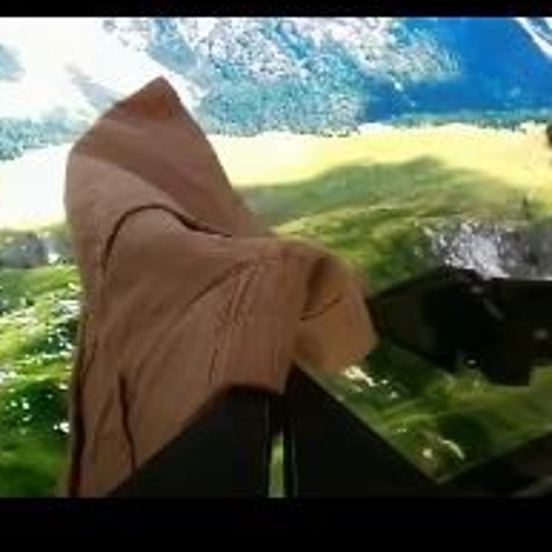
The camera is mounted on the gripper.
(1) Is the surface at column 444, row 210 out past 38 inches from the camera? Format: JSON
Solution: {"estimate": false}
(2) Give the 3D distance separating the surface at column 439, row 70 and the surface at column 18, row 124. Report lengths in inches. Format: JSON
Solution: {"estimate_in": 15.5}
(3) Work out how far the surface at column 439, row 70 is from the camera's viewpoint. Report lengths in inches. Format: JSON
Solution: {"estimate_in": 26.4}
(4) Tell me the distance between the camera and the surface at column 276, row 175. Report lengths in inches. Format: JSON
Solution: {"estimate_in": 23.7}
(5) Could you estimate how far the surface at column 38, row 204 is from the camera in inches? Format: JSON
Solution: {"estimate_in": 21.1}
